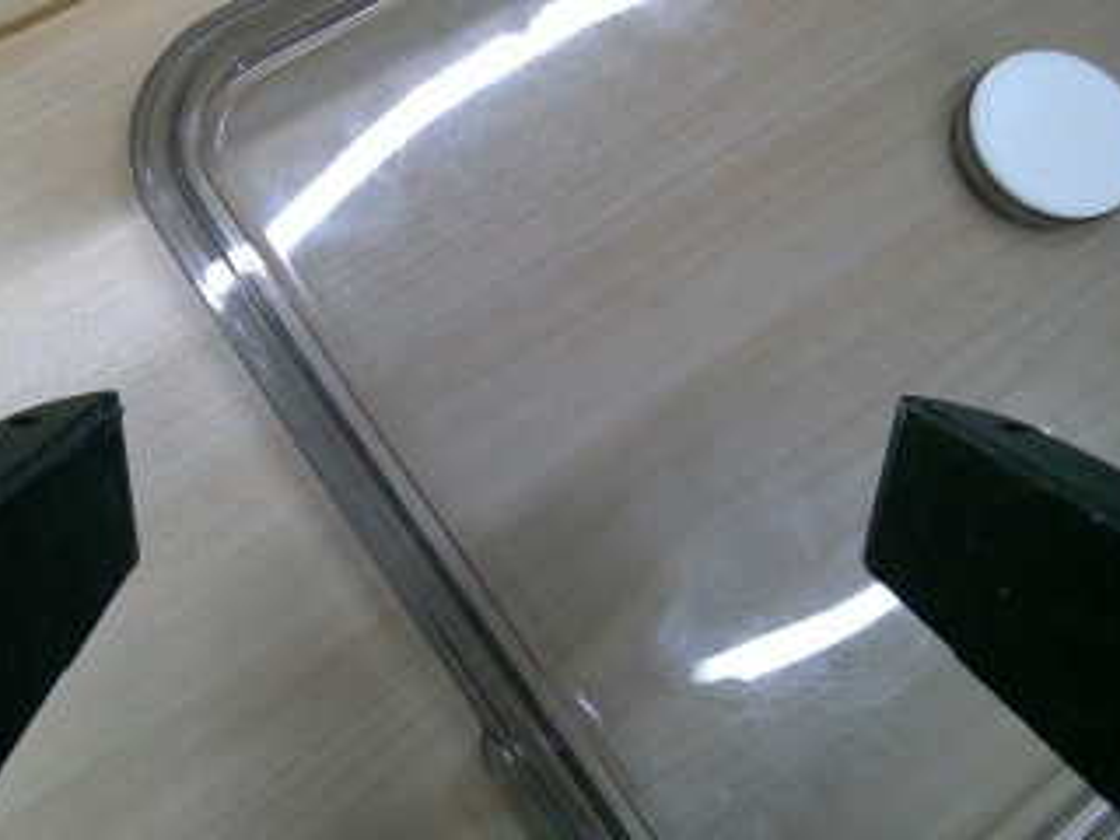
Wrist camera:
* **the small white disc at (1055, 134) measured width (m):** 0.035
